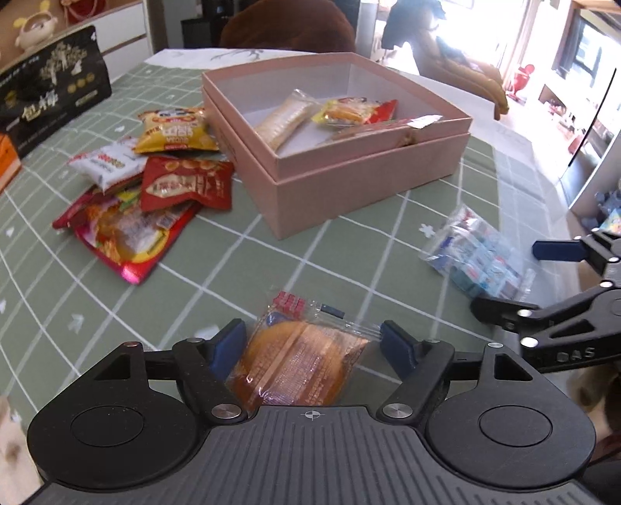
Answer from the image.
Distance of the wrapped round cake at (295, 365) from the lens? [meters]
0.123 m.
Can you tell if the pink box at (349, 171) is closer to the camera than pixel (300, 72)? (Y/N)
Y.
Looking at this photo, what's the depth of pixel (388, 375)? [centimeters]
15.3 cm.
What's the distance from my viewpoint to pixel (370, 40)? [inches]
69.9 in.
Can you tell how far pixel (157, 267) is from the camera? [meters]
0.185 m.
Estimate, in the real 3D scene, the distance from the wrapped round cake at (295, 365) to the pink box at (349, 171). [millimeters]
127 mm.
